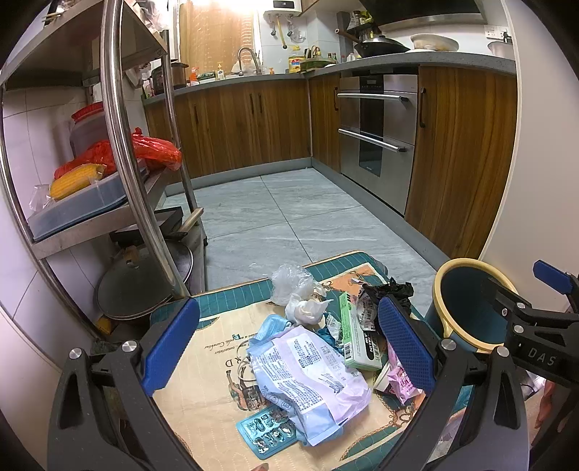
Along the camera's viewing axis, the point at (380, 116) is 83.1 centimetres out.
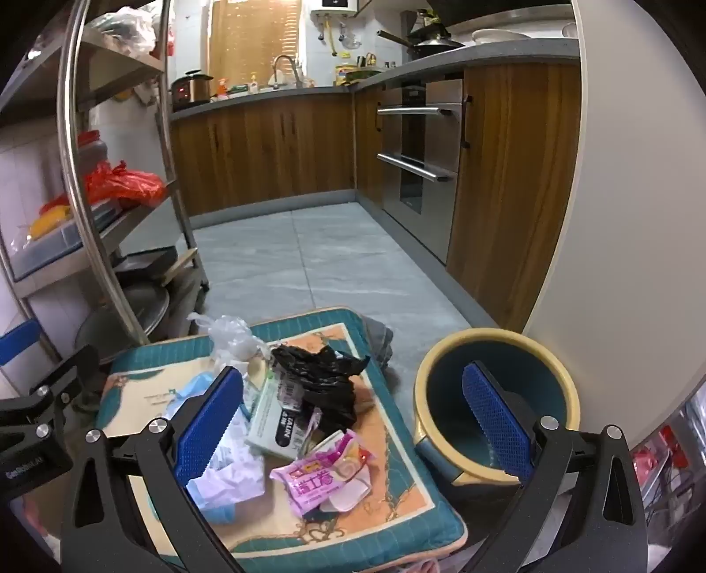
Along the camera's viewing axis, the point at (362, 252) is 120.2 centimetres out.
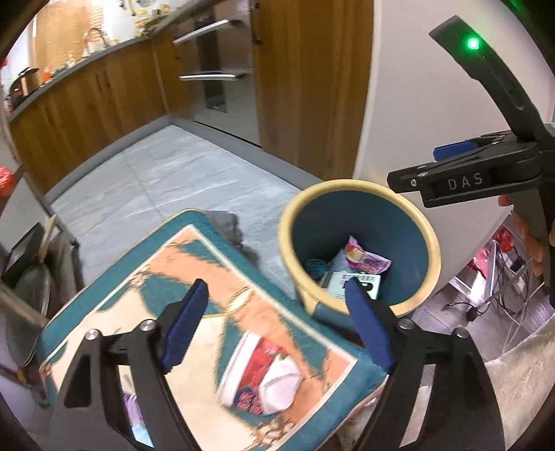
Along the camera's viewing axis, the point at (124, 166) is 104.0 centimetres out.
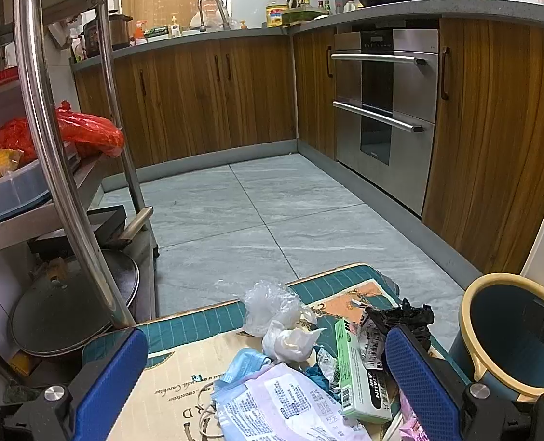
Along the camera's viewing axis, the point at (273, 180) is 150.6 centimetres out.
